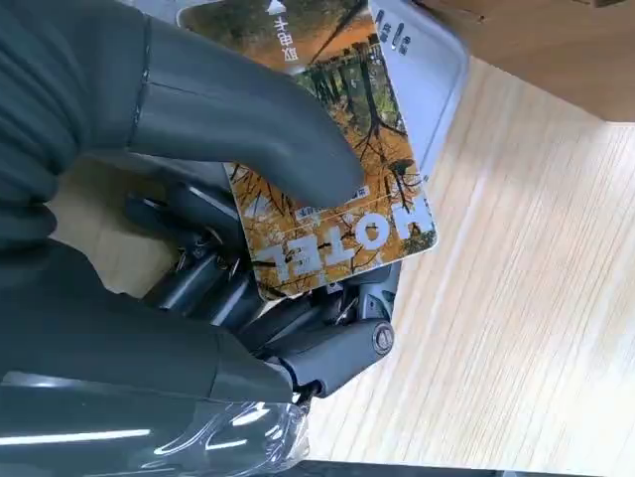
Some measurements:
what depth is pixel (416,240) at Answer: The camera is 4.6 inches from pixel (416,240).
Estimate depth: pixel (387,376). Answer: The depth is 7.7 inches.
What's the straight distance from pixel (416,240) over to pixel (374,380)? Answer: Looks like 4.0 inches.
Quick one: depth of pixel (374,380)? Answer: Around 7.7 inches.
depth from camera for pixel (412,328) Answer: About 7.6 inches.
I'd like the distance from the camera to pixel (450,179). Answer: Somewhere near 7.1 inches.
